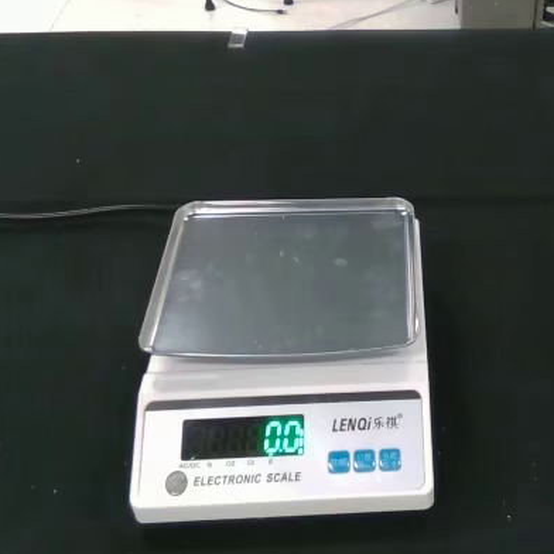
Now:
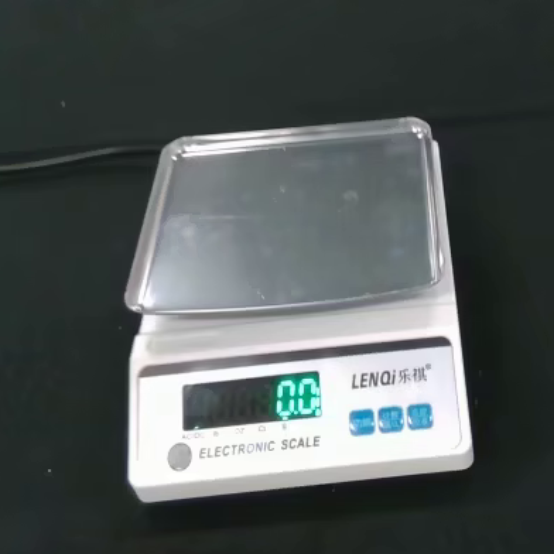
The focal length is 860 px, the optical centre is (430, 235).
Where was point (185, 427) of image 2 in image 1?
[183, 457]
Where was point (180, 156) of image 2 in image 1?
[191, 217]
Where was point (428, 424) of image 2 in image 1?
[397, 467]
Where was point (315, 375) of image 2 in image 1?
[300, 418]
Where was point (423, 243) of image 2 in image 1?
[402, 308]
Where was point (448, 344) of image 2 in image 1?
[418, 397]
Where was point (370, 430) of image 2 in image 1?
[346, 469]
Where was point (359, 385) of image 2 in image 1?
[339, 428]
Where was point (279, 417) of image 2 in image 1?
[266, 453]
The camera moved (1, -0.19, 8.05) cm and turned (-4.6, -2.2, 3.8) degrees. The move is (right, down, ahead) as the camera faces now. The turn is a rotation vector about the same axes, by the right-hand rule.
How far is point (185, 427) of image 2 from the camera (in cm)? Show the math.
Match in image 1: (183, 457)
Lens distortion: small
Without the rotation = (183, 457) rotated by (4.6, 2.2, -3.8) degrees = (235, 397)
Shift in x = 235 − 185 = 50 px
Pixels from centre = 235 − 430 = -195 px
Depth = (focal length × move right − pixels from centre × move ahead) / shift = (860 × 1 − (-195) × 8.05) / 50 = (860 − (-1569.75)) / 50 = 2429.75 / 50 = 48.6 cm
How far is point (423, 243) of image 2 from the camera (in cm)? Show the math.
Match in image 1: (402, 308)
Lens distortion: small
Without the rotation = (402, 308) rotated by (4.6, 2.2, -3.8) degrees = (438, 239)
Shift in x = 438 − 423 = 15 px
Pixels from centre = 438 − 430 = 8 px
Depth = (focal length × move right − pixels from centre × move ahead) / shift = (860 × 1 − 8 × 8.05) / 15 = (860 − 64.4) / 15 = 795.6 / 15 = 53.0 cm
